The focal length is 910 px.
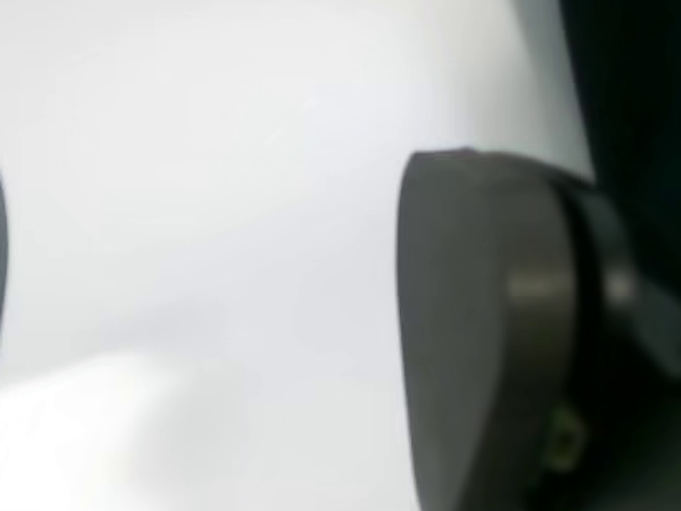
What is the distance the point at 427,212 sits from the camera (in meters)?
0.105

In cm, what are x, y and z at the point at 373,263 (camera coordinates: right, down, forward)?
(0.6, 0.2, 19.1)

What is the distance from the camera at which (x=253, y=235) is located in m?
0.195

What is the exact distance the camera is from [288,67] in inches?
7.66

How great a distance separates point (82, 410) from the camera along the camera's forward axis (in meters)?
0.198

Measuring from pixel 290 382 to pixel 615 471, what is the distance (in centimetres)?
11.3

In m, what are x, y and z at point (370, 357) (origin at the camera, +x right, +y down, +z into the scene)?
(0.006, 0.021, 0.191)

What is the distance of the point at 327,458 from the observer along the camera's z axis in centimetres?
19.1

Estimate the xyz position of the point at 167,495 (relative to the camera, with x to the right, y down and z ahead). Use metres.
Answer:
(-0.038, 0.053, 0.195)

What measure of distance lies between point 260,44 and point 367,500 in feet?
0.326

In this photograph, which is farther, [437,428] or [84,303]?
[84,303]

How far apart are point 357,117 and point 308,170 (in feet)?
0.049

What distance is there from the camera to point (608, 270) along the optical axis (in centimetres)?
8.3

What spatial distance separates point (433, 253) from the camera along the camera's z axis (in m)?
0.104

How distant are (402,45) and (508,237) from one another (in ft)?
0.382

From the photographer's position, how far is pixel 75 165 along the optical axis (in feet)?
0.657

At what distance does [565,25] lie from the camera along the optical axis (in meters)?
0.188

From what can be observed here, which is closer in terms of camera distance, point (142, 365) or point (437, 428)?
point (437, 428)

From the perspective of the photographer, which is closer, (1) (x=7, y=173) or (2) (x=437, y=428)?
(2) (x=437, y=428)

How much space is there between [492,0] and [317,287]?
6.8 centimetres
